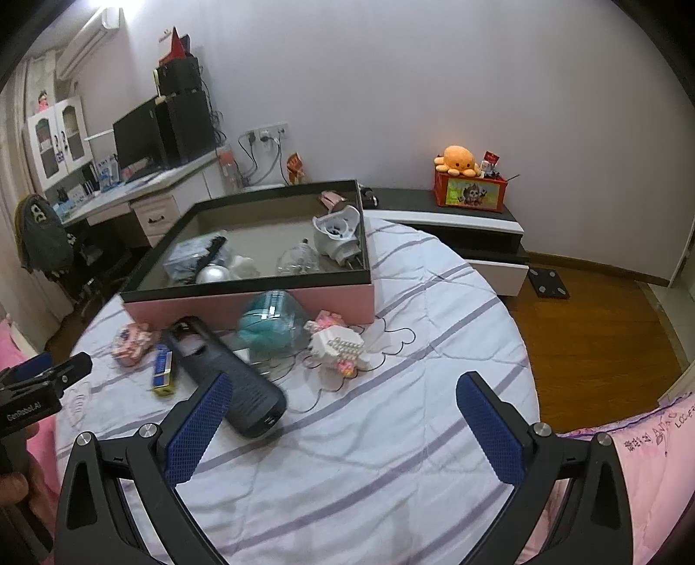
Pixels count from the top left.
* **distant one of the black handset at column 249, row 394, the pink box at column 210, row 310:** pink box
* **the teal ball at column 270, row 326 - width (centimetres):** 6
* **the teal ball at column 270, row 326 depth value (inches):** 8
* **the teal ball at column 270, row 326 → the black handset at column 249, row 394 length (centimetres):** 6
